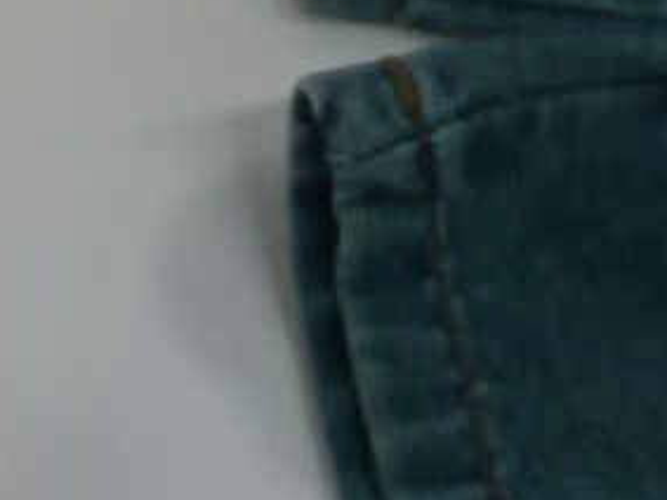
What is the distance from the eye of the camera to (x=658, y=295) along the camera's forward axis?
0.234m

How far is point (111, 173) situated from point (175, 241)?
17 millimetres

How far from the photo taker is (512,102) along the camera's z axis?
23.6 cm

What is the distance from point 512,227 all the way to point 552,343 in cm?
2.1

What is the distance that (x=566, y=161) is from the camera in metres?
0.239

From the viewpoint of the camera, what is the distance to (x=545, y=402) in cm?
22.8

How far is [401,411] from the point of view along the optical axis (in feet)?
0.748

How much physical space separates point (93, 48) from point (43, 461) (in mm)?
75

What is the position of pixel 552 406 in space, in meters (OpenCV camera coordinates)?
(0.035, 0.025, 0.228)

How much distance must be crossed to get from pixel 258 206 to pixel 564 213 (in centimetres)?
5.1

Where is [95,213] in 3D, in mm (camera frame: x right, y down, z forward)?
(-40, -6, 244)

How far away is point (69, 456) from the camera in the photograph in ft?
0.746

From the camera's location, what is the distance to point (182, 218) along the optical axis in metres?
0.243

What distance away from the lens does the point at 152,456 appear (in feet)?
0.746

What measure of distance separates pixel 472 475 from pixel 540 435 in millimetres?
13

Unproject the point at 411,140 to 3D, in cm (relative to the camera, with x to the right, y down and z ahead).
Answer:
(1.3, -1.8, 23.5)

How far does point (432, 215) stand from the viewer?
23.6 cm

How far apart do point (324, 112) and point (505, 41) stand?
31 mm
